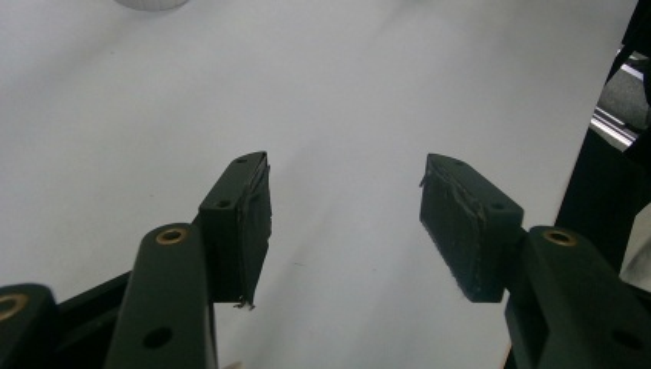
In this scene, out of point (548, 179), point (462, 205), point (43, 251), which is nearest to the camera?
point (462, 205)

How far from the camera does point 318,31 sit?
23.5cm

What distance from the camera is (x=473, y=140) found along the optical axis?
0.219 meters

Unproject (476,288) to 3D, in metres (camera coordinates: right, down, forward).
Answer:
(0.037, 0.025, 0.081)

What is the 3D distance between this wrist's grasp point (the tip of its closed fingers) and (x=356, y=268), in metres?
0.080

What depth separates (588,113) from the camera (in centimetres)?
25.1

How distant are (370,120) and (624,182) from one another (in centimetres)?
28.2

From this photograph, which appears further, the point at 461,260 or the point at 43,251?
the point at 43,251

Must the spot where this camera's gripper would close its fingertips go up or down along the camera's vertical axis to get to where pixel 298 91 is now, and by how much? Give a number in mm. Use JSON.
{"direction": "up", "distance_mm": 54}

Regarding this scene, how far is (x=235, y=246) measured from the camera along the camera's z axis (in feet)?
0.258

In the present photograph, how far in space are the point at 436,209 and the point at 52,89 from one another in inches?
8.25

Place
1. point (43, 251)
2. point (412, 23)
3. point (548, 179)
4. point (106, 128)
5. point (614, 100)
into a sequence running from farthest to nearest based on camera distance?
1. point (614, 100)
2. point (412, 23)
3. point (548, 179)
4. point (106, 128)
5. point (43, 251)

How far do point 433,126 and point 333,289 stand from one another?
12.4cm

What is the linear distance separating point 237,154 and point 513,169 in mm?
173

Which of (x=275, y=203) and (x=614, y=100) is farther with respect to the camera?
(x=614, y=100)

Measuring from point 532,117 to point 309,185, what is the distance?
6.78 inches

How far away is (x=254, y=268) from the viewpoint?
3.48 inches

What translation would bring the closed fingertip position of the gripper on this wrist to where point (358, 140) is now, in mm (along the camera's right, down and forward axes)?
(15, -22, 95)

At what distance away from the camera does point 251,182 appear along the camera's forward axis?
0.294 feet

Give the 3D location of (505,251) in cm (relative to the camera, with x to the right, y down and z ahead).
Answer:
(4.2, 1.6, 7.7)

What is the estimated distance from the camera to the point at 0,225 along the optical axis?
0.150m

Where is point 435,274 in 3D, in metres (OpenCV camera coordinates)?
(0.058, 0.048, 0.177)

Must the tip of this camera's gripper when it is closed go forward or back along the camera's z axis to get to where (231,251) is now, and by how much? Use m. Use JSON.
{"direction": "back", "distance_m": 0.029}

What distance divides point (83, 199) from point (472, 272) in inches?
6.85

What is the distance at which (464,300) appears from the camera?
0.174 metres

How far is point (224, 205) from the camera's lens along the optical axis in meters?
0.080

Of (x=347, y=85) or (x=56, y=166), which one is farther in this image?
(x=347, y=85)
